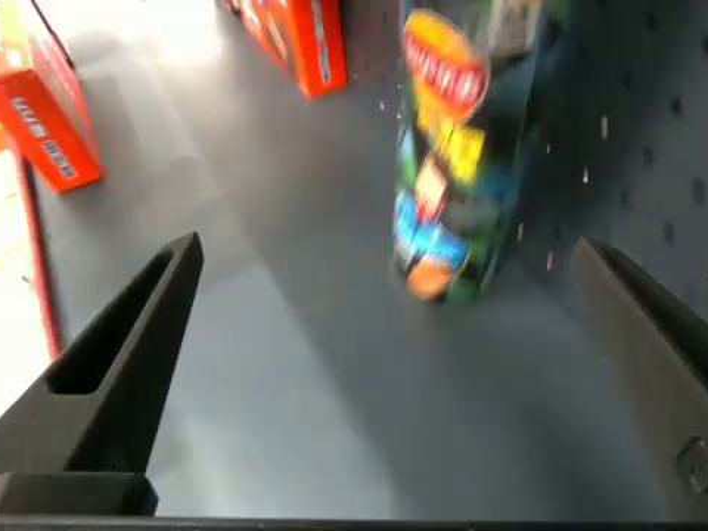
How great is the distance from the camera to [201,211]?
37.3 centimetres

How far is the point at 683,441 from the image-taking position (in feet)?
0.265

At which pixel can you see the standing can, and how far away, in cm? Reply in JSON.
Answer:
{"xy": [455, 162], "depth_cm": 22.2}

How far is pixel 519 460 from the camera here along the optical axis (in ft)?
0.836

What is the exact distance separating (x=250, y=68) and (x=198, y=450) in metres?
0.371

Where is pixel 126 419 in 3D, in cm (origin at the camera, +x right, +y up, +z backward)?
(-3.9, -2.6, -8.1)

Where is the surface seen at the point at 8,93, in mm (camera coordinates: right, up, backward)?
(-234, 116, -323)

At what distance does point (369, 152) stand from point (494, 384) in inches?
8.56

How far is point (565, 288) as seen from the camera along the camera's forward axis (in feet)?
0.983

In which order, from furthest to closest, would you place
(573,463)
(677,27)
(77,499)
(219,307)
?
1. (219,307)
2. (573,463)
3. (677,27)
4. (77,499)

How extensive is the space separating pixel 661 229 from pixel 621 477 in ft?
0.422

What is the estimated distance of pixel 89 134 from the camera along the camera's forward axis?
418 millimetres

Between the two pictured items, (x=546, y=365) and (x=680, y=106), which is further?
(x=546, y=365)

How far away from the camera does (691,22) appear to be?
0.174 metres

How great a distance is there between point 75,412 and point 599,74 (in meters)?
0.237

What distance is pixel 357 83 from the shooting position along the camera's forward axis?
0.445m

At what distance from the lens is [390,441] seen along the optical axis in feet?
0.870

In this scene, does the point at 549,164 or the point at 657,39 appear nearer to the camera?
the point at 657,39
